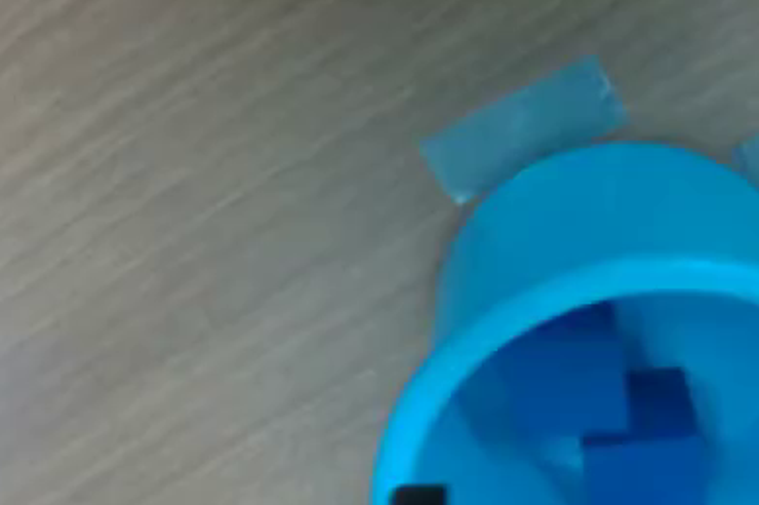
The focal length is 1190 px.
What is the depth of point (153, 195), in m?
0.266
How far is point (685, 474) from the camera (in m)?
0.258
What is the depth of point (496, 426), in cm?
27.0
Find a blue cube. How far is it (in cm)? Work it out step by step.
Position in the image: (646, 468)
Edges: (584, 455), (705, 455)
Size in pixels = 705 - 584 = 121 px
Real size ≈ 2.6 cm
Distance from the camera = focal length × real size / size in pixels = 1190 × 2.6 / 121 = 25.6 cm
